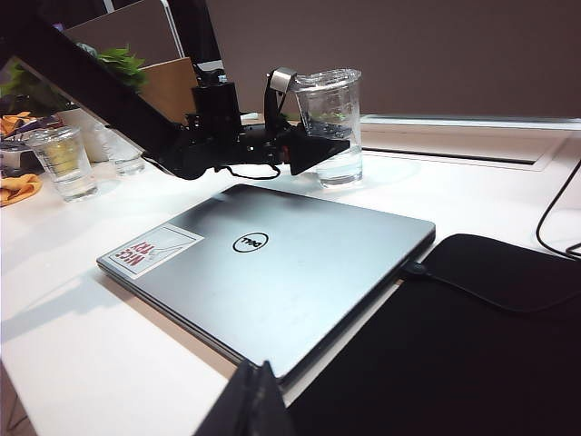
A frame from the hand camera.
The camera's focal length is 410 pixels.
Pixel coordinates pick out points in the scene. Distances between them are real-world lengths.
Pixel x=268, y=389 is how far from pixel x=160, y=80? approx. 1.142 m
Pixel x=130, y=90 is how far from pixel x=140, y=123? approx. 0.040 m
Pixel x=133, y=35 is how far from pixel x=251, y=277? approx. 1.160 m
